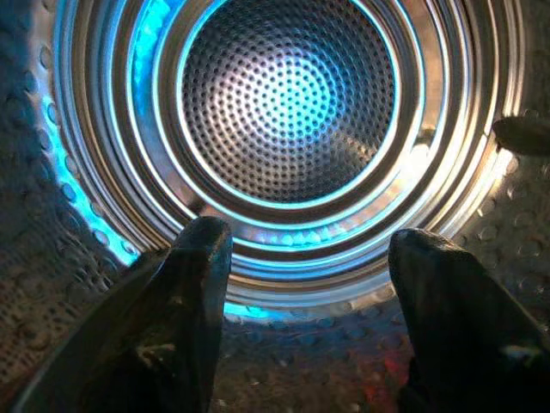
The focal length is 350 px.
[request] With the spot at pixel (x=369, y=365) as zero, what's the depth of the perforated back wall located at (x=289, y=95), in m?
[reply] 0.123 m
[request] With the spot at pixel (x=425, y=240) as zero, what's the depth of the spot at pixel (x=68, y=224), in m?
[reply] 0.308 m
[request] With the spot at pixel (x=531, y=224) as zero, what's the depth of the spot at pixel (x=178, y=159), in m?
[reply] 0.088 m
